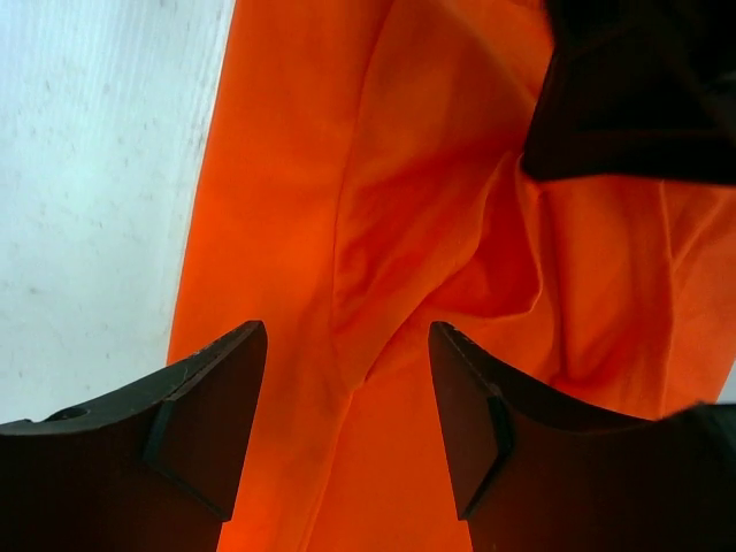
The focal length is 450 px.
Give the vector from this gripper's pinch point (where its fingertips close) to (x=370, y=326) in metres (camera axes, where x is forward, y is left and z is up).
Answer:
(0.052, -0.010, -0.003)

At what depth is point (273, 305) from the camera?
205 millimetres

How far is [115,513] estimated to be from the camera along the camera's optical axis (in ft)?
0.212

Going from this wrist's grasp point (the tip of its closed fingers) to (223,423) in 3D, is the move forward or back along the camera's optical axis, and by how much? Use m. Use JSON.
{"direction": "back", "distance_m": 0.043}

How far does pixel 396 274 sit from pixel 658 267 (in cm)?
11.6

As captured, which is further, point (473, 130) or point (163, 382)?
point (473, 130)

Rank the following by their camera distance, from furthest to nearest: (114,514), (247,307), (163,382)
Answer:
(247,307), (163,382), (114,514)

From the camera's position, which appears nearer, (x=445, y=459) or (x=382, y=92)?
(x=382, y=92)

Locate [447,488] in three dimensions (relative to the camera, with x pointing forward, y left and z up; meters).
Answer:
(0.228, -0.045, -0.105)

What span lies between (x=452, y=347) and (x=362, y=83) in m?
0.121

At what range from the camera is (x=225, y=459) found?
0.109m

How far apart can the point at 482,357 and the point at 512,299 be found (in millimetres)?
104

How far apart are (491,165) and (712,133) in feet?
0.286

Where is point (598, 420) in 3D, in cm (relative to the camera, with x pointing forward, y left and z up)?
(6.6, -3.6, -2.1)

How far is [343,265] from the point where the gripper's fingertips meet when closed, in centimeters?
5.7

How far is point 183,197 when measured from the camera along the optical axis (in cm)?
19.7

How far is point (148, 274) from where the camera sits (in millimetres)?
202

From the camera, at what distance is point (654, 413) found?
0.179 m

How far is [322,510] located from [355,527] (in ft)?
0.065

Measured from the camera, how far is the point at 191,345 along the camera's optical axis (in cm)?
20.5

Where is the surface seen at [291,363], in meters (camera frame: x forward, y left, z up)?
(0.210, 0.032, -0.038)

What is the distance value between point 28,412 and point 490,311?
0.727 ft

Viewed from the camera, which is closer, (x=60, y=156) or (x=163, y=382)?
(x=163, y=382)

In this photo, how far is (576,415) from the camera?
7.0cm

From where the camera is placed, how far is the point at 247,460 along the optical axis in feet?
0.708

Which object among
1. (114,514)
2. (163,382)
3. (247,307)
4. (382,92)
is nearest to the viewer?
(114,514)

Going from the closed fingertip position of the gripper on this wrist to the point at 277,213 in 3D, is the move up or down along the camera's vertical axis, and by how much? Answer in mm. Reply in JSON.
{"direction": "up", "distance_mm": 47}
